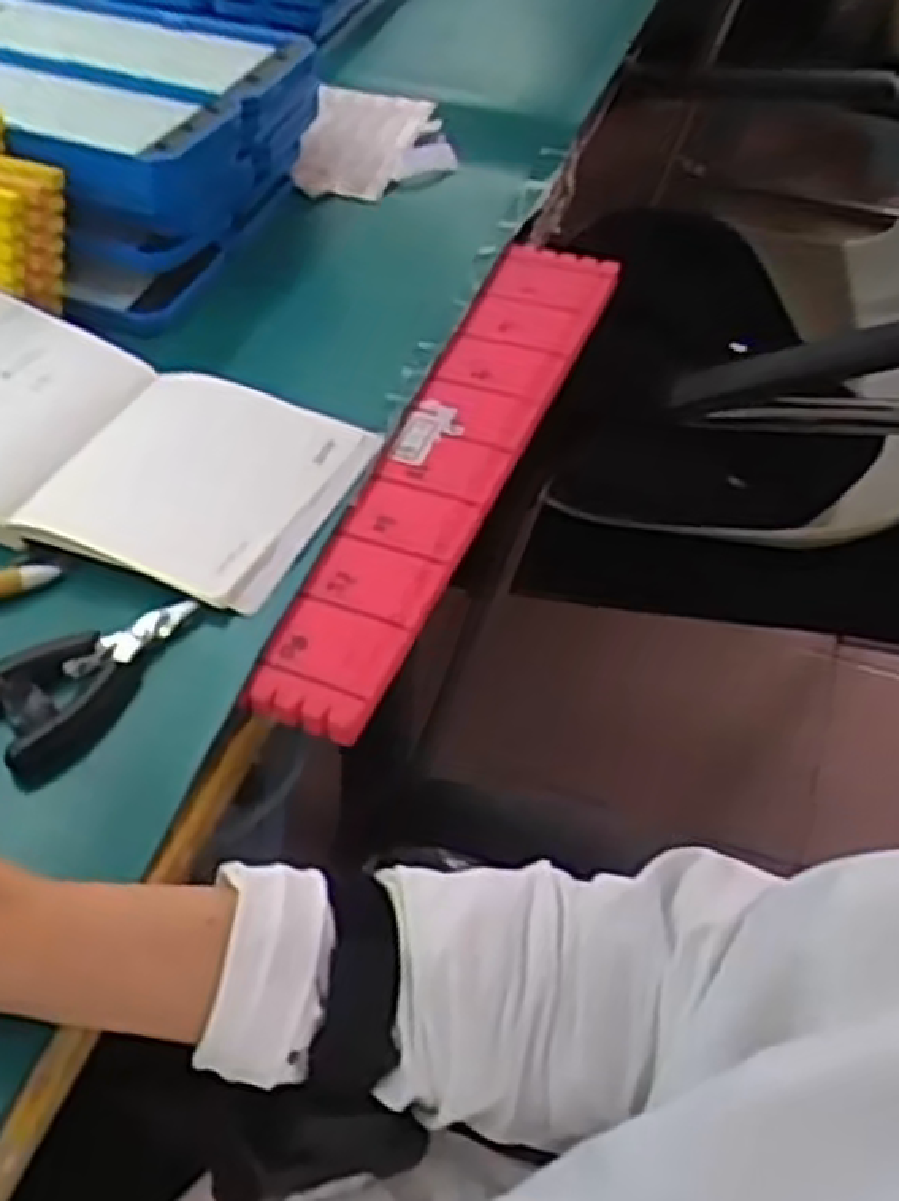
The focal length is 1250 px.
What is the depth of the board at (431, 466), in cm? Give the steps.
Edge pixels: (570, 255), (291, 727)
Physical span ≈ 25.8 cm
Span in the image = sqrt((570 - 291)^2 + (727 - 255)^2) = 548 px
Distance from the camera = focal length * physical span / span in the image = 1250 * 25.8 / 548 = 58.9 cm
